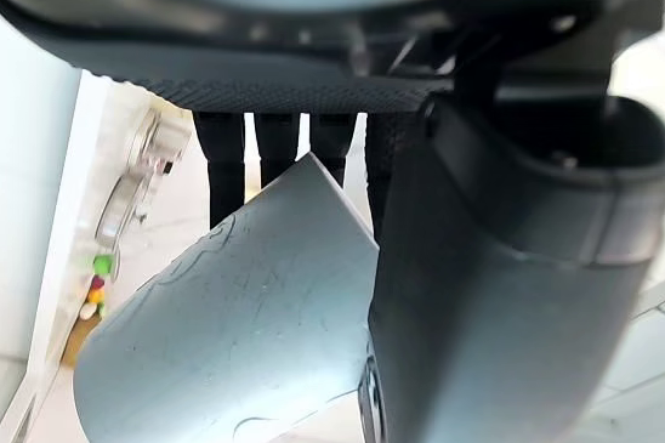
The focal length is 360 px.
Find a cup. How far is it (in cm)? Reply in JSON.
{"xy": [243, 352], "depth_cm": 8.9}
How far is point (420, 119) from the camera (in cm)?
4.8
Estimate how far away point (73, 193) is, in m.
0.676
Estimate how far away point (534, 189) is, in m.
0.038
